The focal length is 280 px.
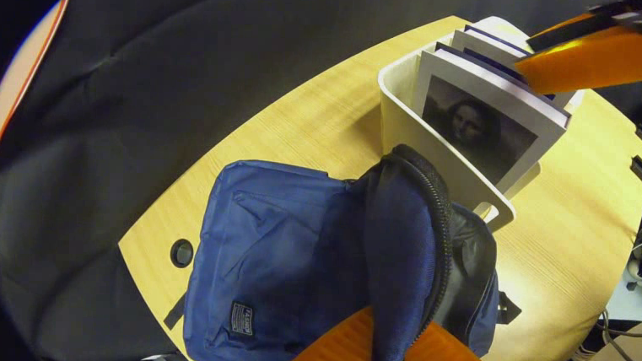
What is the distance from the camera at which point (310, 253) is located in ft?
0.957

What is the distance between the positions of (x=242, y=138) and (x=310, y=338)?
1.350 feet

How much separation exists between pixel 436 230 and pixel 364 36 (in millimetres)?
572

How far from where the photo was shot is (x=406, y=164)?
0.426 feet

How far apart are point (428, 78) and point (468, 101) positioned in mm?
53

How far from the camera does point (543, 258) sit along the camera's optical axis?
0.300 meters

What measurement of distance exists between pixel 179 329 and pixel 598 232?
78.6 centimetres

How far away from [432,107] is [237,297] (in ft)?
1.103

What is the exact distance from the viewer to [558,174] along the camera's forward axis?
1.174 ft

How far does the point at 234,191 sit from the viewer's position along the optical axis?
329 mm

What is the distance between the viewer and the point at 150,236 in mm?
455

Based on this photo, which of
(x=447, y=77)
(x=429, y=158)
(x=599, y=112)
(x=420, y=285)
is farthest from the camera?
(x=599, y=112)

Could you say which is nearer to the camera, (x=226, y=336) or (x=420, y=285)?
(x=420, y=285)

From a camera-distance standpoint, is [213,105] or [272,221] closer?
[272,221]

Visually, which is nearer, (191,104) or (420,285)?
(420,285)

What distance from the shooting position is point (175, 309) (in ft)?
1.238

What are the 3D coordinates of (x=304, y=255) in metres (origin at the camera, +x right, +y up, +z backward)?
(-0.021, -0.094, -0.292)

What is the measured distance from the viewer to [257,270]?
0.949 feet

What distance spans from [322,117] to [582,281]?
1.931 ft

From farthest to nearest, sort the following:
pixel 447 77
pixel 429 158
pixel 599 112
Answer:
pixel 599 112 > pixel 429 158 > pixel 447 77

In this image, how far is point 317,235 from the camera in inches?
11.80

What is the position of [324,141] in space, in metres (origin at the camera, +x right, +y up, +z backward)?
(0.005, 0.079, -0.479)

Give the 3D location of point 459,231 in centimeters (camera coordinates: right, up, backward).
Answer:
(17.1, -7.2, -29.9)
